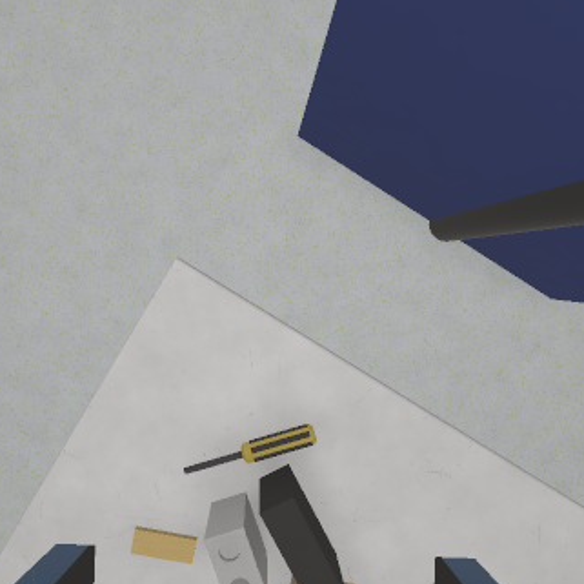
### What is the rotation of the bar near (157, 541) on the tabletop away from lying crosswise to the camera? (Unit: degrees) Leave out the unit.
11

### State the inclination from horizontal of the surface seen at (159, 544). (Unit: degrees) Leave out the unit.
1

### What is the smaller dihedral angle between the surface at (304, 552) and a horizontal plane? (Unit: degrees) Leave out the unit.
0

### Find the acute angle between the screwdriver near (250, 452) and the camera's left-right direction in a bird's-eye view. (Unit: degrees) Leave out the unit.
16

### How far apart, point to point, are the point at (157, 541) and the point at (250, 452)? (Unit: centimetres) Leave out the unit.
14

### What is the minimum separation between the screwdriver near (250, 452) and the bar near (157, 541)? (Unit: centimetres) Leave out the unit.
7

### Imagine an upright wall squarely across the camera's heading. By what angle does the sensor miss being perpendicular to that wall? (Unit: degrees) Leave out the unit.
4

